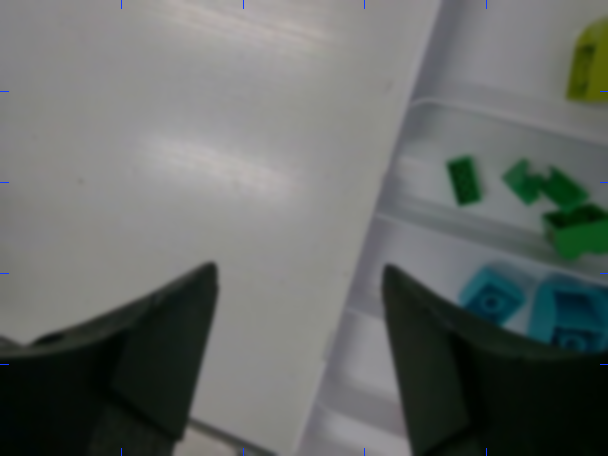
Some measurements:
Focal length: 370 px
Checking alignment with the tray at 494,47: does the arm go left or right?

For alignment with the tray at 494,47, the direction of travel is right.

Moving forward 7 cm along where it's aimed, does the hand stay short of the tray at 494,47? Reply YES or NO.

YES

